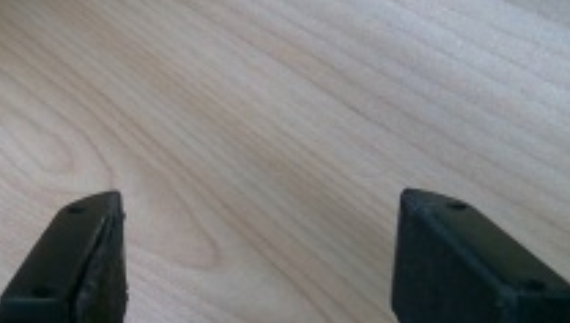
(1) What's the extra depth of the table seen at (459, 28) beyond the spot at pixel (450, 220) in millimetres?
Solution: approx. 77 millimeters
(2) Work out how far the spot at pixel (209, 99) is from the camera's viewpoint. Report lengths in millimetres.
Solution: approx. 167 millimeters
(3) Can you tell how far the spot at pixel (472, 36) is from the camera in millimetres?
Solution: approx. 167 millimeters
